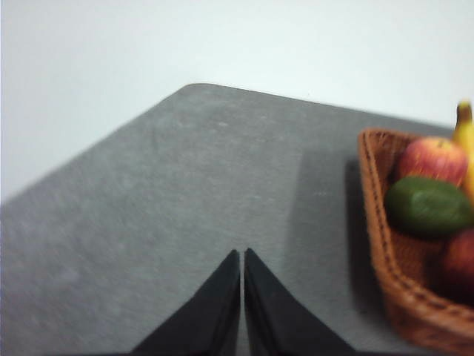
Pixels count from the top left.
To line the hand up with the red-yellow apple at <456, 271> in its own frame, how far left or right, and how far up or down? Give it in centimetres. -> right 15.3 centimetres, down 7.6 centimetres
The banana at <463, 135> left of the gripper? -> no
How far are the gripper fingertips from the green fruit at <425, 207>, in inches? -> around 9.8 inches
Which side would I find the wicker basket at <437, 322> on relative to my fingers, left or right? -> right
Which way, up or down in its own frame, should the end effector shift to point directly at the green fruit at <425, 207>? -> down
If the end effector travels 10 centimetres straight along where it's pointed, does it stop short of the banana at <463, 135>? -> yes
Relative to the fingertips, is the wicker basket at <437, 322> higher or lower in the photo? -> lower
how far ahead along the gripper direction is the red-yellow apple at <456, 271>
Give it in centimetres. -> around 9.9 centimetres
